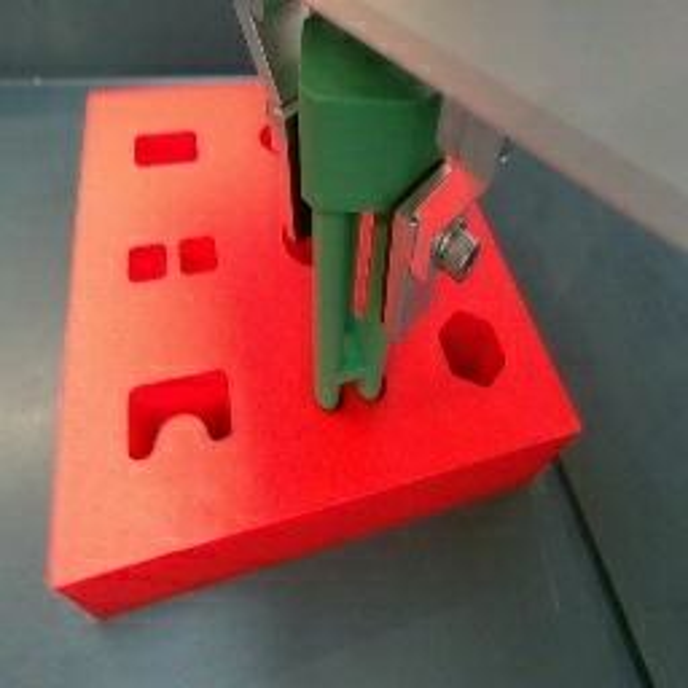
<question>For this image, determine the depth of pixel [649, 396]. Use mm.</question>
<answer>219 millimetres</answer>
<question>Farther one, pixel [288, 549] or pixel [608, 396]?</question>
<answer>pixel [608, 396]</answer>
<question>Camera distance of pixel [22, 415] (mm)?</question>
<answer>218 millimetres</answer>
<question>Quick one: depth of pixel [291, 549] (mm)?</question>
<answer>193 millimetres</answer>
